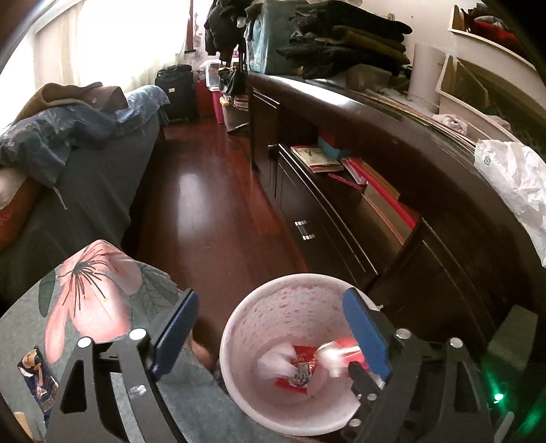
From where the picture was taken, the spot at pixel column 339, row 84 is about 15.8 inches away.
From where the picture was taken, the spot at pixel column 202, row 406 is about 6.5 inches away.
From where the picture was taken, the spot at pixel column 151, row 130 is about 45.7 inches away.
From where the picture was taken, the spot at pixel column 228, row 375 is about 7.6 inches away.
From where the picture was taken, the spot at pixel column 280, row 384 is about 13.5 inches away.
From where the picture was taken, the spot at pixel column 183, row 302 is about 3.8 inches away.
